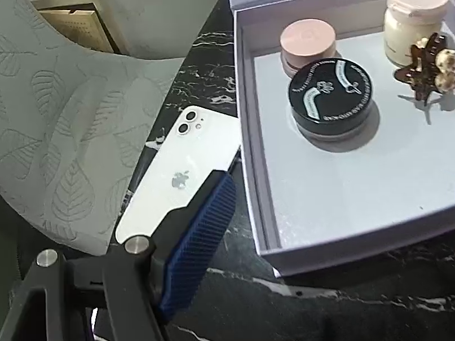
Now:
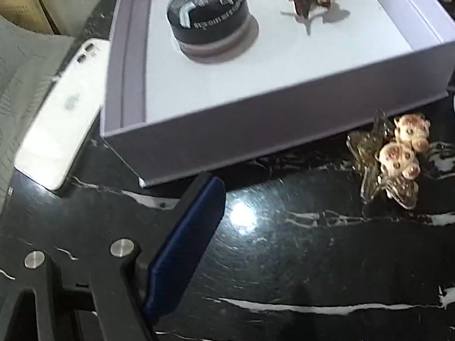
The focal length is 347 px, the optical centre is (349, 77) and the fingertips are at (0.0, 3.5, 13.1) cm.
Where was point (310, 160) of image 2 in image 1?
[437, 252]
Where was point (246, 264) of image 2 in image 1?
out of view
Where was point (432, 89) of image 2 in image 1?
out of view
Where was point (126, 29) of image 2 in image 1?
[245, 112]
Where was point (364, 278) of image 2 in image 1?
out of view
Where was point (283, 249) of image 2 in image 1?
[414, 330]
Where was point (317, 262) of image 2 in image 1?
[443, 339]
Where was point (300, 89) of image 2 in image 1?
[441, 212]
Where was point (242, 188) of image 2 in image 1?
[377, 279]
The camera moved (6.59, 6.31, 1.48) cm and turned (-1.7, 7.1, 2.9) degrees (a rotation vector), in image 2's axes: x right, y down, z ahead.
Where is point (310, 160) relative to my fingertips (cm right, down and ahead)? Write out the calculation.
Match in image 1: (437, 252)
Lens distortion: too large to triangulate
Depth ~ 21.4 cm
Right of the camera = (x - centre x) * depth / focal length = (310 - 349) * 21.4 / 347 = -2.4 cm
Down from the camera = (y - centre y) * depth / focal length = (160 - 77) * 21.4 / 347 = 5.1 cm
From the fingertips = (right, down, depth) - fingertips = (-2.4, 5.1, 21.4) - (0.0, 3.5, 13.1) = (-2.4, 1.6, 8.3) cm
Would the fingertips close on that exact spot? no
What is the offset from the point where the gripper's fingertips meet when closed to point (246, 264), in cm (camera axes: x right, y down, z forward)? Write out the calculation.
Match in image 1: out of view, so can't triangulate
Depth ~ 16.9 cm
Right of the camera ~ -5.8 cm
Down from the camera ~ 10.5 cm
From the fingertips = (right, down, depth) - fingertips = (-5.8, 10.5, 16.9) - (0.0, 3.5, 13.1) = (-5.8, 7.0, 3.8) cm
Would the fingertips close on that exact spot? no
